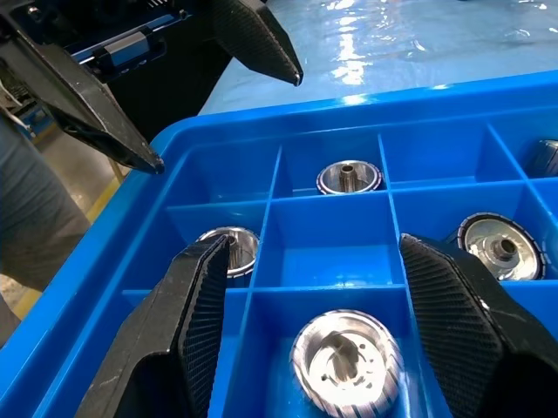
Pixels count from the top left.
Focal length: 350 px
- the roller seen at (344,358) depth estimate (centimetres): 12.2
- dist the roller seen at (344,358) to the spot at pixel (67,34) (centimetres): 15.9
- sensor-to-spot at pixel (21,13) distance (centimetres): 11.0
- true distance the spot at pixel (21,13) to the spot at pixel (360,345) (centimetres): 16.2
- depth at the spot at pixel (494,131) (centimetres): 16.8
